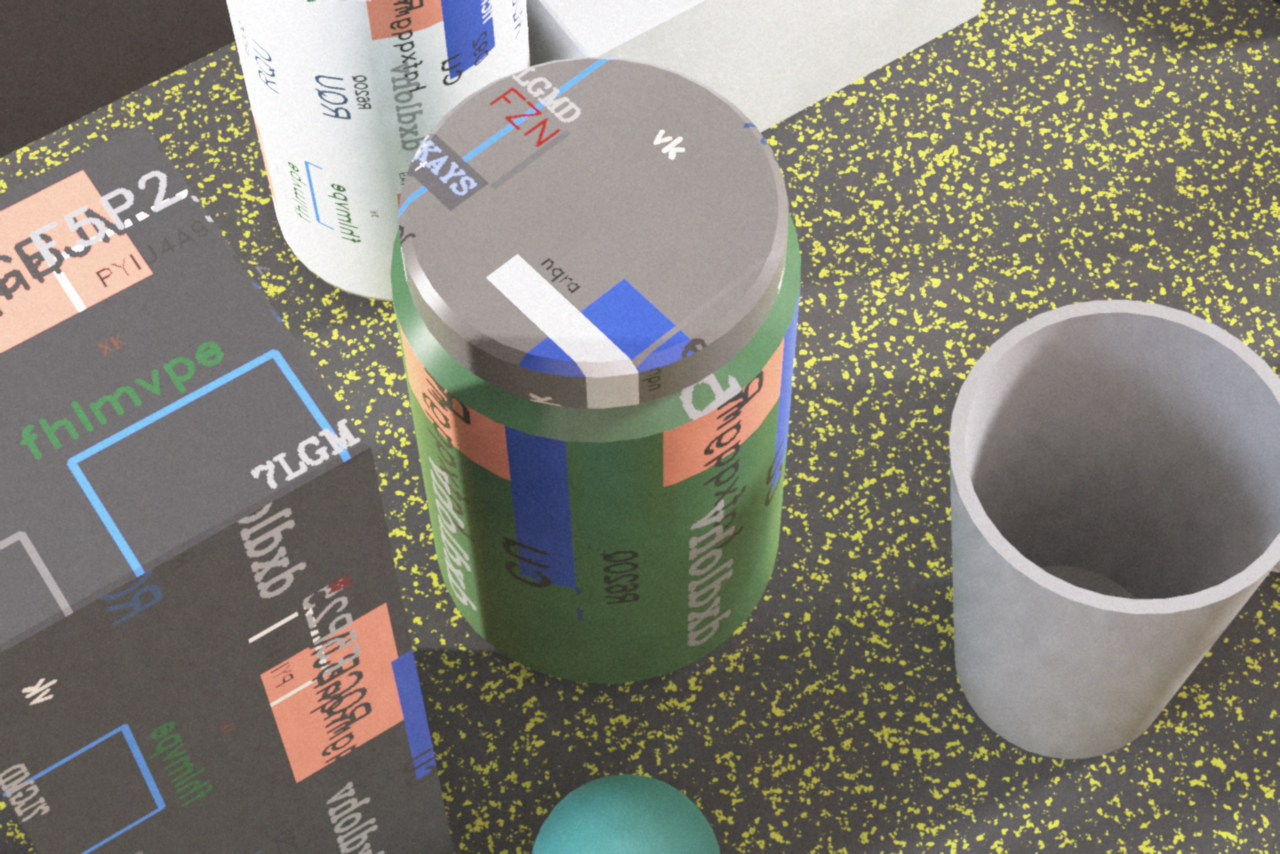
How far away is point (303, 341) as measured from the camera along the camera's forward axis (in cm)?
60.9

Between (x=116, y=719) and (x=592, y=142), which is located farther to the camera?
(x=592, y=142)

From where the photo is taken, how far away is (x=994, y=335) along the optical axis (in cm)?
60.8

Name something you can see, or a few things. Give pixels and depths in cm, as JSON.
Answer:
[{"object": "jar", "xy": [599, 362], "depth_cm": 44.7}]

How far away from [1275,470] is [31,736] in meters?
0.250

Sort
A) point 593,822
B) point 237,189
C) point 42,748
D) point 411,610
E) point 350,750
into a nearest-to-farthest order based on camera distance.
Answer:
point 42,748, point 350,750, point 593,822, point 411,610, point 237,189

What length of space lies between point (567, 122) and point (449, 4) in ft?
0.205

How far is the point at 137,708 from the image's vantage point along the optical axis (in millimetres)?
387

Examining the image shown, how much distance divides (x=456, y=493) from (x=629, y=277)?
0.239 feet

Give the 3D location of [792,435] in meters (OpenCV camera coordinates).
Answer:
(0.036, 0.002, 0.594)

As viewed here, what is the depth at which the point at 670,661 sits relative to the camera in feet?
1.810

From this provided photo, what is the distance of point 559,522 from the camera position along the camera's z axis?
491mm

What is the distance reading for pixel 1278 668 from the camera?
1.845ft

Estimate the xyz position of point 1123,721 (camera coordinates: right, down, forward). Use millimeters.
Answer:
(103, 63, 529)

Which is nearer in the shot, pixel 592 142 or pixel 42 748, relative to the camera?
pixel 42 748

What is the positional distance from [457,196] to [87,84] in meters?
0.761

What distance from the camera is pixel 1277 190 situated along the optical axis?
2.063 ft

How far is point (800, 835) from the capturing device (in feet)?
1.783
